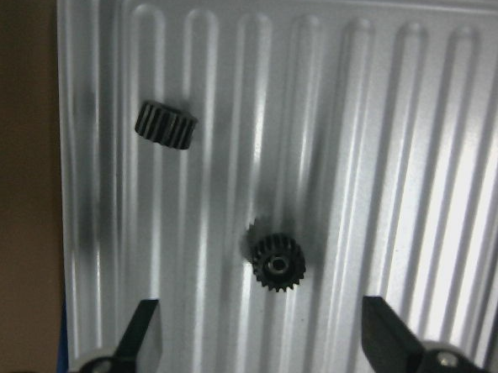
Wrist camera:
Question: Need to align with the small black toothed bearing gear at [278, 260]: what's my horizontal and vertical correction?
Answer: Move 0.01 m to the right and 0.02 m up.

